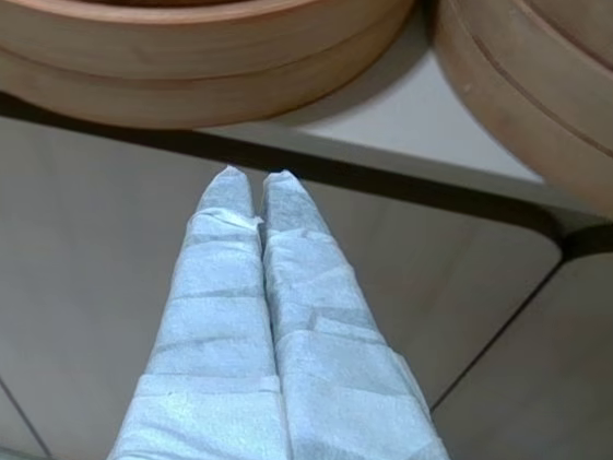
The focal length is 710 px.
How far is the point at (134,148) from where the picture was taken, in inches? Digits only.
14.2
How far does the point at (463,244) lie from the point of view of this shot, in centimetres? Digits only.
37.5
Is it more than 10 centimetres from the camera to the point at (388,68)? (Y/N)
Y
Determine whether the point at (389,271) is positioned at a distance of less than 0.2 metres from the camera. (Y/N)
N
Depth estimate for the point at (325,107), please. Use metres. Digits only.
0.337
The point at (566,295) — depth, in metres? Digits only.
0.400
